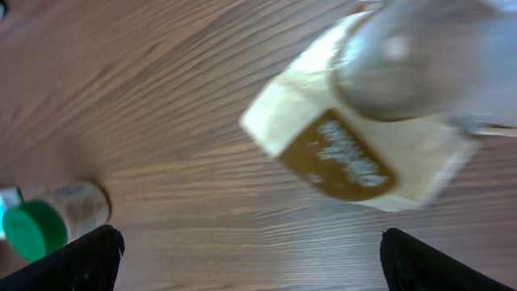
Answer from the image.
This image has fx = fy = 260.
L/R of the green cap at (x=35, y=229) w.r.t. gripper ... left
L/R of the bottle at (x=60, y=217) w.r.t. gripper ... left
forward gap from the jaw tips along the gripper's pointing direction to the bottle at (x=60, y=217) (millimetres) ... 155
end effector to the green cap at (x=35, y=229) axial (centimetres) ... 14
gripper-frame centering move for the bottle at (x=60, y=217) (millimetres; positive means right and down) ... (-218, 122)
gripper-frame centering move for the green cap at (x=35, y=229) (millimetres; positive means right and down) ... (-231, 122)
